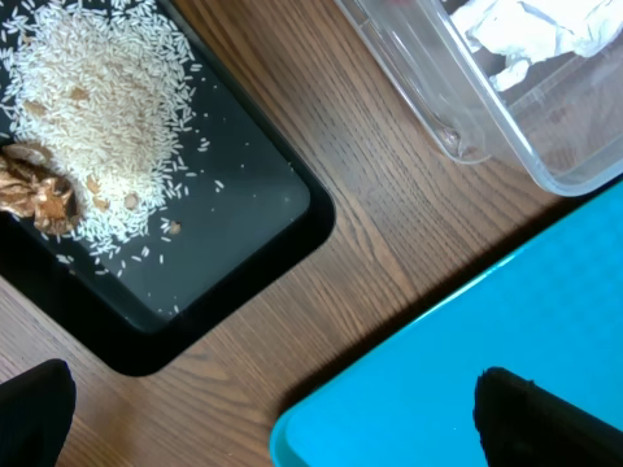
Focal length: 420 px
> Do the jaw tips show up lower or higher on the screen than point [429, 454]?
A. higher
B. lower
A
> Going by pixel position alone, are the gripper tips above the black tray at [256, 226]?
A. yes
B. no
B
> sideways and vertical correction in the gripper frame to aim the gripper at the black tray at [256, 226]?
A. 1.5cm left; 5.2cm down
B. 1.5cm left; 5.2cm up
A
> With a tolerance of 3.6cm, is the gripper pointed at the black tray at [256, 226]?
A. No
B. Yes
A
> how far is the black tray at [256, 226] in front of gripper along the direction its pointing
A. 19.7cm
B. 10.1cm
A
